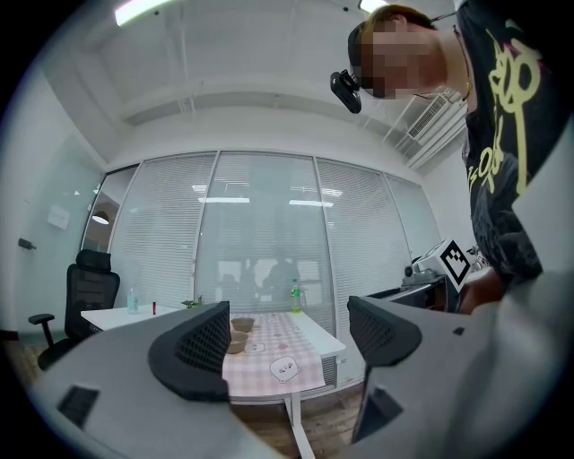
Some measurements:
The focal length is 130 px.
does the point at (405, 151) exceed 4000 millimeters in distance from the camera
no
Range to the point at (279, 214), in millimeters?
1172 millimeters
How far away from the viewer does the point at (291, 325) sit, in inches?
24.7 inches
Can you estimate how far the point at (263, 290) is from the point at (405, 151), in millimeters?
3516 millimeters
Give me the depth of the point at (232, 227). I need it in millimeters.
1072 millimeters
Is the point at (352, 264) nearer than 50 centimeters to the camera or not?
no
